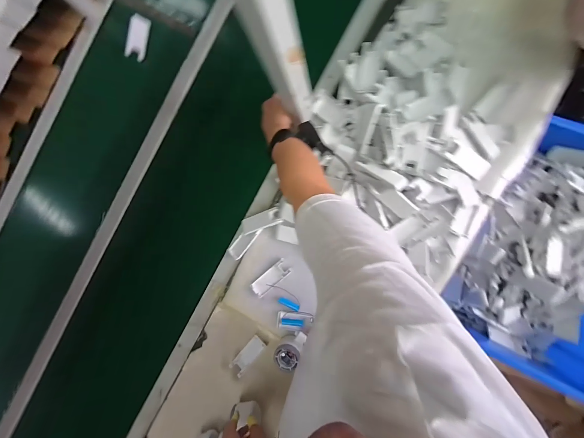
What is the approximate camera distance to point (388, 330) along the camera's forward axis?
189mm

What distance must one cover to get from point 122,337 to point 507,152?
3.661ft

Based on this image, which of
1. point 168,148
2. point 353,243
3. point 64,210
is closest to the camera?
point 353,243

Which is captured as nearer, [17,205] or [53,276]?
[17,205]

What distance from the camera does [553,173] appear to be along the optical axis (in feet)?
1.969

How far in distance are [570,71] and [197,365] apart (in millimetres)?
999

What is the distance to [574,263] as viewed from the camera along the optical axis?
57.1cm

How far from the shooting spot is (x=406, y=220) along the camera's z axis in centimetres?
50.8

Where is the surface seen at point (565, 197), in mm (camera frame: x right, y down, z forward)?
(617, -48, 574)

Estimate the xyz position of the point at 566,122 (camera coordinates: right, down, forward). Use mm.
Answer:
(670, -237, 618)

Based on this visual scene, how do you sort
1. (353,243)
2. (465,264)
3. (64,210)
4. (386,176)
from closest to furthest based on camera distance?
(353,243) → (386,176) → (465,264) → (64,210)

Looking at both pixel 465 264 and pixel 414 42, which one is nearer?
pixel 414 42

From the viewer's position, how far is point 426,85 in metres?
0.466

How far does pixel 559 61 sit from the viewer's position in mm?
482

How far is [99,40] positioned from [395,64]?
29.92 inches

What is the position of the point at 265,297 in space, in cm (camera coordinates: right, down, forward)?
(-6.1, 18.1, 59.0)

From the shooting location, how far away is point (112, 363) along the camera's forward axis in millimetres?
792

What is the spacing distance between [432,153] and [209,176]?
632mm

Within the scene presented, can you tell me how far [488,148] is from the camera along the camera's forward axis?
502 mm

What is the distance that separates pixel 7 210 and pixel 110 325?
1.435 feet

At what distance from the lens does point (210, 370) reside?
61.1 cm

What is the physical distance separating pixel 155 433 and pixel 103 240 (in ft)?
1.614

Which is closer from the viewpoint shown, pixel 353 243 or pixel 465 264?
pixel 353 243
